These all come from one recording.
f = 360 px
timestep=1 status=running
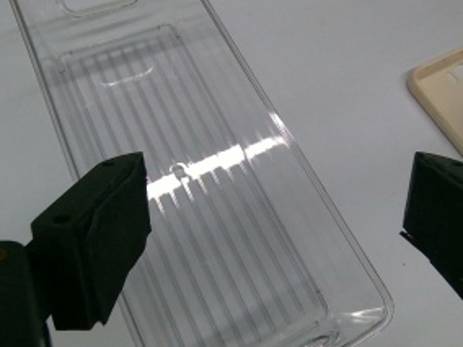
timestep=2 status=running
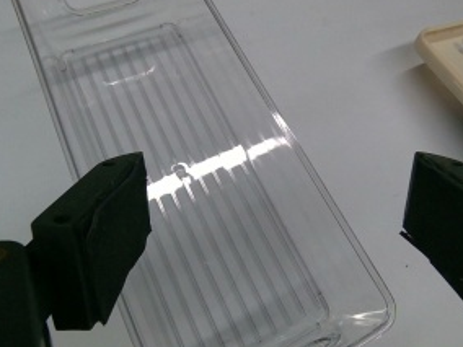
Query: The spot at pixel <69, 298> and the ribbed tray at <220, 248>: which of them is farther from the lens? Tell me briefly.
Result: My answer is the ribbed tray at <220, 248>.
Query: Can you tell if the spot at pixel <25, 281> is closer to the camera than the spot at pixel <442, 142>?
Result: yes
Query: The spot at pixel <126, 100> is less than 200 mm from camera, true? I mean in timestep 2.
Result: no
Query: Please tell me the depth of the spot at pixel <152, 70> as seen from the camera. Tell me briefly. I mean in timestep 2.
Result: It's 269 mm away.
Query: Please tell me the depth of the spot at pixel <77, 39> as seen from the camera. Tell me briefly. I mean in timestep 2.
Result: 275 mm, roughly.
